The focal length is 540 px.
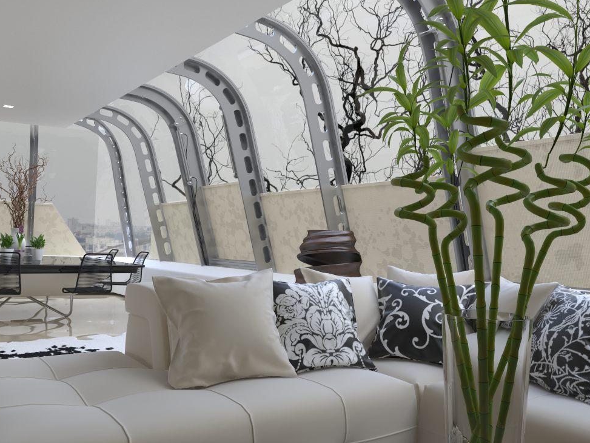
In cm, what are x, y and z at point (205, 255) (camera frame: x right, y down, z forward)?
(-136, 51, 819)

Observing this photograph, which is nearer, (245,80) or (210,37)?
(210,37)

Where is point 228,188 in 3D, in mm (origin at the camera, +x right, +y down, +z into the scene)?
(-930, -460, 7483)

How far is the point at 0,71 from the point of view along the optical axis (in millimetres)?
5968

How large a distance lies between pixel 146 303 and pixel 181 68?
13.8ft

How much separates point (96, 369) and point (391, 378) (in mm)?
1392

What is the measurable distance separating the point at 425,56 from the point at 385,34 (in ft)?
2.20

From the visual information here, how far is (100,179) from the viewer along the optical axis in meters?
10.5

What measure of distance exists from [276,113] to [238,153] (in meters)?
0.76

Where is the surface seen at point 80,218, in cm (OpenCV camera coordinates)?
(-421, -7, 1055)

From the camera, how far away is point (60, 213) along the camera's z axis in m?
10.4

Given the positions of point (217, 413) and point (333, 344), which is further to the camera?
point (333, 344)

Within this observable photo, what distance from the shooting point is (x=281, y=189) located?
6646 millimetres

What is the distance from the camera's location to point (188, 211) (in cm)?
861

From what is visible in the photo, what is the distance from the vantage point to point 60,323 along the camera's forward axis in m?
6.76

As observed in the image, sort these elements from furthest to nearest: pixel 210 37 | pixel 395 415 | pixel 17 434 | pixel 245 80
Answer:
pixel 245 80, pixel 210 37, pixel 395 415, pixel 17 434

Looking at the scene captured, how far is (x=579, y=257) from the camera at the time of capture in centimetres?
391

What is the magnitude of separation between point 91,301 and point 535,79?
25.6 feet

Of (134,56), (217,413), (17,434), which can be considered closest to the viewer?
(17,434)

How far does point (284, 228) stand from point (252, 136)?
124cm

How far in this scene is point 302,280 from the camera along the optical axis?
463cm

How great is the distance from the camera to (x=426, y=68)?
4.40 feet

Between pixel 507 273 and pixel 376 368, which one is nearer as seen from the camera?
pixel 376 368
